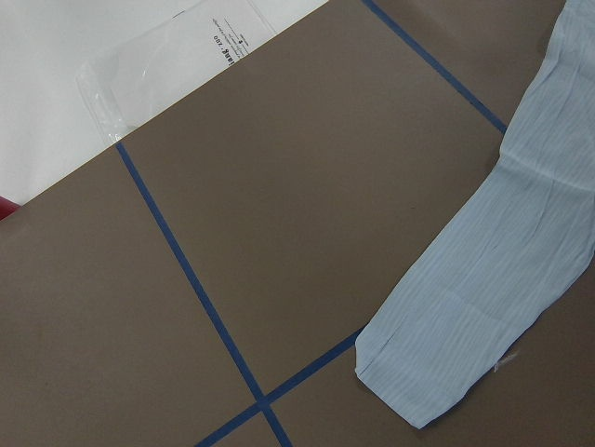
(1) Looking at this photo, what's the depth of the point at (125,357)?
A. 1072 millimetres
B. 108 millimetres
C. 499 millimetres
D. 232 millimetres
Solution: C.
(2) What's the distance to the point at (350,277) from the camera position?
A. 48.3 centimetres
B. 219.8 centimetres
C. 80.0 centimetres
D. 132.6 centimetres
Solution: A.
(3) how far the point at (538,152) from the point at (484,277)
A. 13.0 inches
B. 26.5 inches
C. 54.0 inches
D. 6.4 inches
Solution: D.
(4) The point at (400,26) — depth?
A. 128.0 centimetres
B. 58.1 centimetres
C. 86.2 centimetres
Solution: B.
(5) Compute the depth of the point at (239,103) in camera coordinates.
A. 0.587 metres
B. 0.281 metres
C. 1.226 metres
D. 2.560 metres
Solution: A.
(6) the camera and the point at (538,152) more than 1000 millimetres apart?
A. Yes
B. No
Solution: B.
